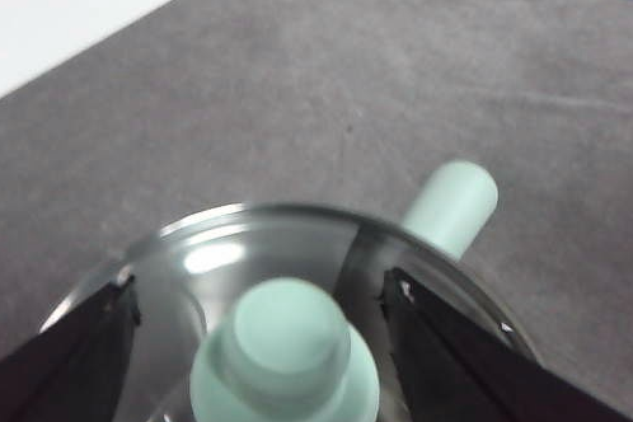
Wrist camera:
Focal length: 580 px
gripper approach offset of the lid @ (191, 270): 85 millimetres
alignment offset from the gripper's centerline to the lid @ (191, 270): Left: 28 millimetres, then down: 49 millimetres
